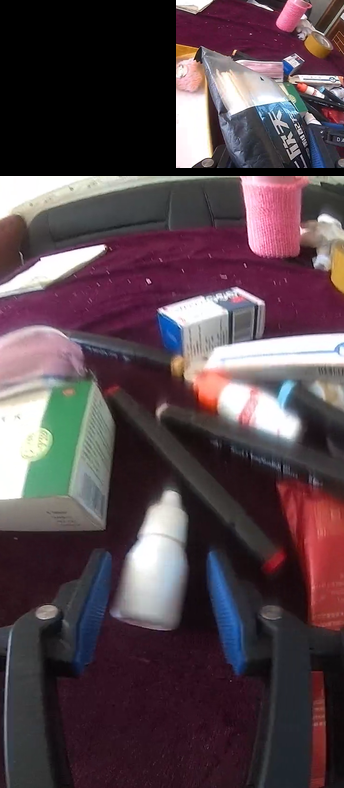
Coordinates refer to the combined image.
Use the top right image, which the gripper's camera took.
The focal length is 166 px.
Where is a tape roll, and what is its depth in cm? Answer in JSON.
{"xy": [318, 44], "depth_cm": 57.1}
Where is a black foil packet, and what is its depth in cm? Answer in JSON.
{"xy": [263, 123], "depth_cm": 8.1}
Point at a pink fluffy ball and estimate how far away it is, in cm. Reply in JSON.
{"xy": [189, 75], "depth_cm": 23.5}
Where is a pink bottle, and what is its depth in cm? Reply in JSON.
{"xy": [293, 11], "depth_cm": 55.4}
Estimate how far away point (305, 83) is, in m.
0.388
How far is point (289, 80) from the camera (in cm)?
39.4
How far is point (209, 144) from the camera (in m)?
0.189
